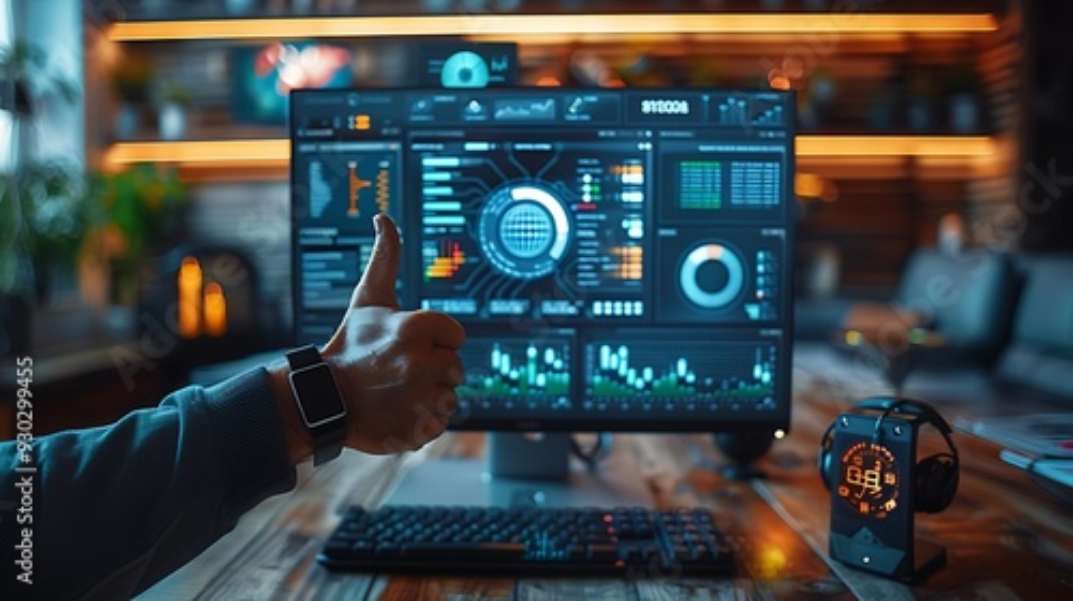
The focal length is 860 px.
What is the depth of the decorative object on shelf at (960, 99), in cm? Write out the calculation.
Edges: (959, 64), (966, 133)
Physical size across the line of sight ≈ 31.1 cm
Size in the image = sqrt((966 - 959)^2 + (133 - 64)^2) = 69 px
Distance from the camera = focal length * physical size / size in the image = 860 * 31.1 / 69 = 387.6 cm
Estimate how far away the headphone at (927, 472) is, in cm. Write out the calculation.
Edges: (818, 456), (959, 457)
Physical size across the line of sight ≈ 13.6 cm
Size in the image = sqrt((959 - 818)^2 + (457 - 456)^2) = 141 px
Distance from the camera = focal length * physical size / size in the image = 860 * 13.6 / 141 = 83.0 cm
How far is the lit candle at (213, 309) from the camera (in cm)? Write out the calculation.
Edges: (215, 281), (215, 336)
Physical size across the line of sight ≈ 19.0 cm
Size in the image = 336 - 281 = 55 px
Distance from the camera = focal length * physical size / size in the image = 860 * 19.0 / 55 = 297.1 cm
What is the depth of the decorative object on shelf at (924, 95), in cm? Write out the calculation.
Edges: (922, 66), (921, 131)
Physical size across the line of sight ≈ 29.2 cm
Size in the image = sqrt((922 - 921)^2 + (131 - 66)^2) = 65 px
Distance from the camera = focal length * physical size / size in the image = 860 * 29.2 / 65 = 386.3 cm
